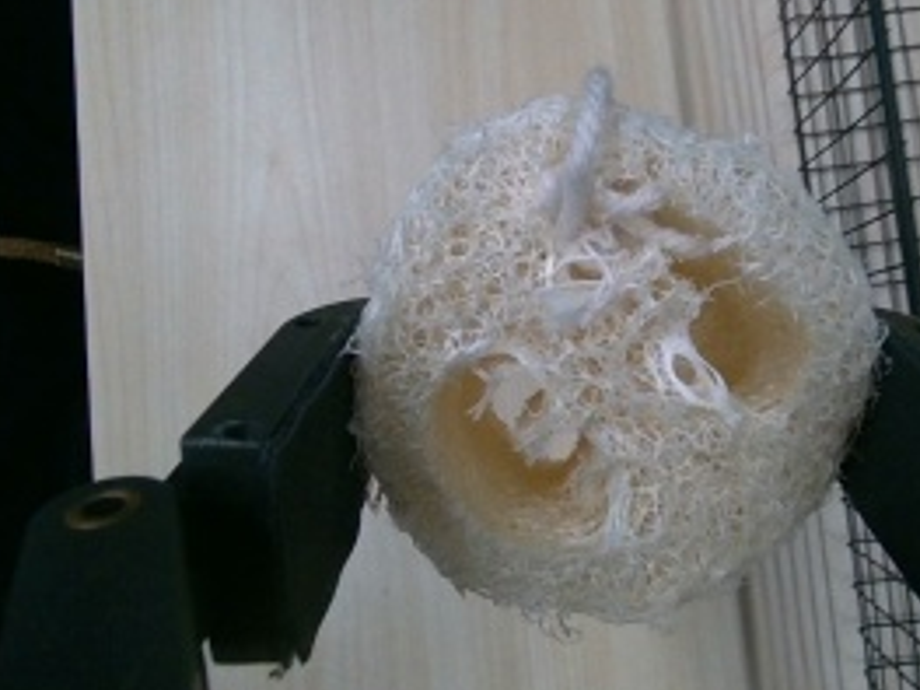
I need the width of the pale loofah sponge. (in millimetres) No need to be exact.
56
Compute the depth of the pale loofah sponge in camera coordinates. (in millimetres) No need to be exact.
79
